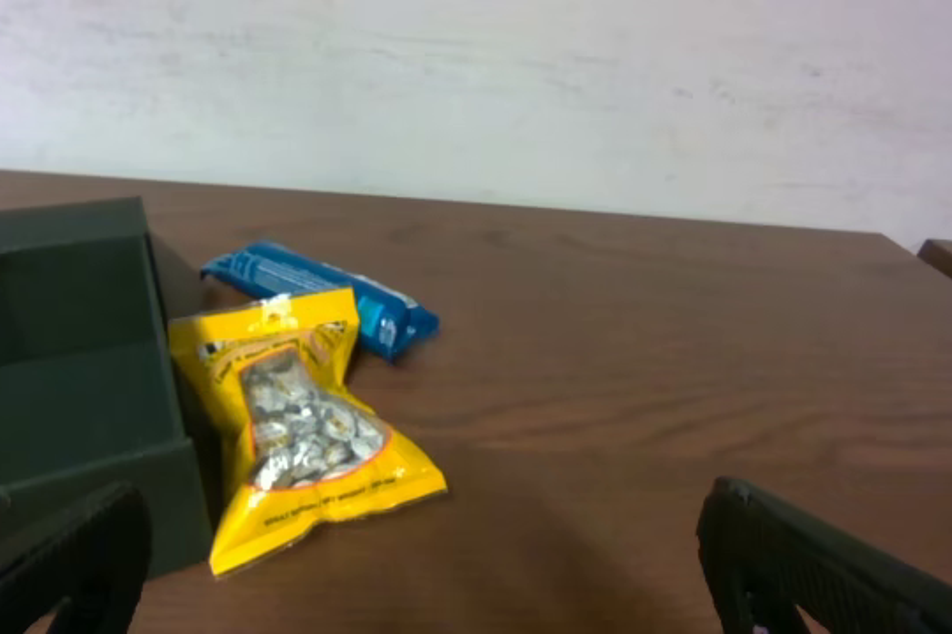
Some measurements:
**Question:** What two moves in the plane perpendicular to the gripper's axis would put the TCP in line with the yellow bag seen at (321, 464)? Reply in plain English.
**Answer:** It's 4.7 centimetres to the left and 10.5 centimetres down.

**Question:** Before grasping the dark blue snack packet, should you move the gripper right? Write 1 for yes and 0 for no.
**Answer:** 0

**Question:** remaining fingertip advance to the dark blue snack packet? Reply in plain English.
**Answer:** Roughly 30.9 centimetres.

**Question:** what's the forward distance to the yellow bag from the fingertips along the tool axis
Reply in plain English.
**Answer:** Around 14.4 centimetres forward.

